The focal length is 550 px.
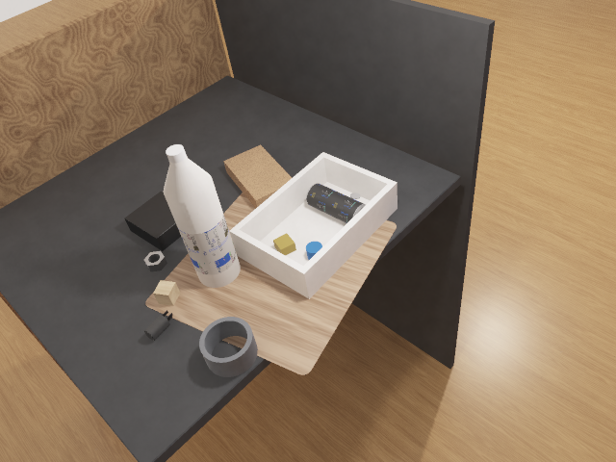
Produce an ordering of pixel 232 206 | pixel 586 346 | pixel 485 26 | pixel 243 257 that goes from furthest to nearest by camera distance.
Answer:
pixel 586 346 > pixel 232 206 > pixel 243 257 > pixel 485 26

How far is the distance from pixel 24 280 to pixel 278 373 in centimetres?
99.4

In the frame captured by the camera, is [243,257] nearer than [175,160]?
No

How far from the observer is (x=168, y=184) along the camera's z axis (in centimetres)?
93.5

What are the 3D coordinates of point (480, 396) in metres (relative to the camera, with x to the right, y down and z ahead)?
(0.564, 0.539, 1.786)

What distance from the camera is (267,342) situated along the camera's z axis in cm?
99.1

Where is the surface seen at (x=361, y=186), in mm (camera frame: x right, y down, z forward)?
(118, -99, 1204)

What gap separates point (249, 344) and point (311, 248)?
0.824 ft

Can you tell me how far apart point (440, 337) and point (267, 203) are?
0.923 m

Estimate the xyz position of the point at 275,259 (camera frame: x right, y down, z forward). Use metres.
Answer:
(-0.061, 0.054, 1.037)

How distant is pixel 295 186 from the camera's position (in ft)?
3.898

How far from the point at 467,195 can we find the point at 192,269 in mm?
669

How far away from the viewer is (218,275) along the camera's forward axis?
1.074 metres

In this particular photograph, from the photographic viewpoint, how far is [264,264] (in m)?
1.087

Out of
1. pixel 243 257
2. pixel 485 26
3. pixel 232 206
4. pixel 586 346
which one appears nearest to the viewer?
pixel 485 26

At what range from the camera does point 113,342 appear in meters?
1.036

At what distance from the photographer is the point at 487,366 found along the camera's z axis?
1.858 m

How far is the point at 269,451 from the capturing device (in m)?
1.744

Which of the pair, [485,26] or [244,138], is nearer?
[485,26]

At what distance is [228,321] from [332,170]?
0.444 meters

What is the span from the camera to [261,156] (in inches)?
52.11

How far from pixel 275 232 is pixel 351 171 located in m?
0.212

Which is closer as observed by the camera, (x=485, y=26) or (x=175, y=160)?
(x=175, y=160)
